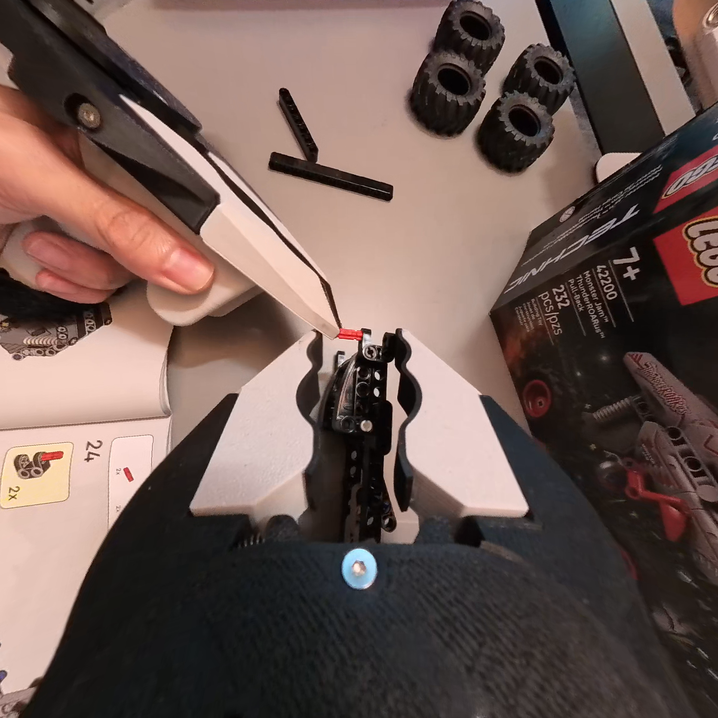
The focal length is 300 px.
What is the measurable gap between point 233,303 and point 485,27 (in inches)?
12.60

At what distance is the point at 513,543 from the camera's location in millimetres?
57

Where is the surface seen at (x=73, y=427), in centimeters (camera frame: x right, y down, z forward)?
(-13.8, 3.3, 14.6)

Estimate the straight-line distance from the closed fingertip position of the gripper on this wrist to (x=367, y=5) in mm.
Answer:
306

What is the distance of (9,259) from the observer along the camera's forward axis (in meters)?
0.126

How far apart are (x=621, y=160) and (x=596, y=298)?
245mm

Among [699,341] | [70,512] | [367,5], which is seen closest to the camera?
[699,341]

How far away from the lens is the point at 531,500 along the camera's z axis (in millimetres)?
64

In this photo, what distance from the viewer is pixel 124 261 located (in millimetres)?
106

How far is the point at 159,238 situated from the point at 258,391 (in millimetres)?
66

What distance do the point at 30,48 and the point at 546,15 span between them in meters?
0.473

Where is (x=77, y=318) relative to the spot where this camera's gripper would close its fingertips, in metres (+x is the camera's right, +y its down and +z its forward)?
(-0.145, -0.006, 0.003)

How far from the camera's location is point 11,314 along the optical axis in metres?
0.137

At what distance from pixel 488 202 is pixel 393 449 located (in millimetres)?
209

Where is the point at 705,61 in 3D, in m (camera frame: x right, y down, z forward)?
(0.204, -0.176, 0.178)

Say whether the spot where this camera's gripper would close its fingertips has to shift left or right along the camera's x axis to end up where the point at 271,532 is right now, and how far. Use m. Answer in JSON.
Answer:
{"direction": "left", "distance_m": 0.017}

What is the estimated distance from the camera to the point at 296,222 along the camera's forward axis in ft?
0.662

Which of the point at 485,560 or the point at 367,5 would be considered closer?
the point at 485,560

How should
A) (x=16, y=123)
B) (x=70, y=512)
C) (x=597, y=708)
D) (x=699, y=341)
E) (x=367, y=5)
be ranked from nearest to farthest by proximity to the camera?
(x=597, y=708)
(x=16, y=123)
(x=699, y=341)
(x=70, y=512)
(x=367, y=5)

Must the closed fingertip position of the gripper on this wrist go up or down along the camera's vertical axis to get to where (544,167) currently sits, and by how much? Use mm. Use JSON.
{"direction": "up", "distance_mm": 155}

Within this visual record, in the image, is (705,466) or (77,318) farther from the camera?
(77,318)

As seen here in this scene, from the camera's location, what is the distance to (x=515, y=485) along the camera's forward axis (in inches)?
2.63

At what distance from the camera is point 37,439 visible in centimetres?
14.2

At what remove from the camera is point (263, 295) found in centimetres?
18.6

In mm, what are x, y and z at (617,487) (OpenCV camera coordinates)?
(136, 68, 158)

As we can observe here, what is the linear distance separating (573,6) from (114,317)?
53.7 centimetres

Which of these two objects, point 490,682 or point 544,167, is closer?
point 490,682
